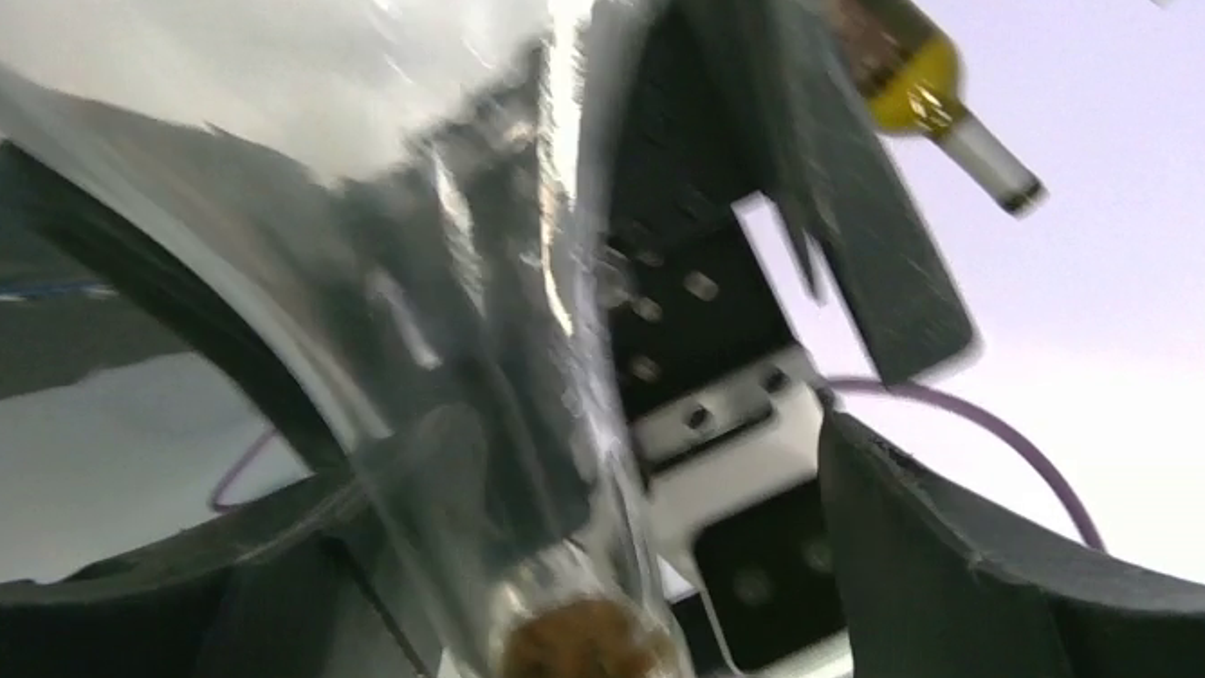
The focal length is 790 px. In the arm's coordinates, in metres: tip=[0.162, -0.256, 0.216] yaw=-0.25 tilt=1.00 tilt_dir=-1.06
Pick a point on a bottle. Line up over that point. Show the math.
Bottle: pixel (899, 49)
Spot straight below the gripper: above the picture
Error right in the picture ≈ 0.242 m
Error up in the picture ≈ -0.326 m
Picture right, in the arm's axes = (cos(yaw), sin(yaw)) = (cos(-0.25), sin(-0.25)) = (0.969, -0.247)
Picture up, in the arm's axes = (-sin(yaw), cos(yaw)) = (0.247, 0.969)
Move = error right × picture right + error up × picture up = 0.242 × (0.969, -0.247) + (-0.326) × (0.247, 0.969) = (0.154, -0.376) m
New position = tip + move = (0.162, -0.256) + (0.154, -0.376) = (0.316, -0.632) m
Distance to move = √(0.154² + (-0.376)²) = 0.406 m
Already lined up (within 0.02 m)? 0.406 ≥ 0.02, so no
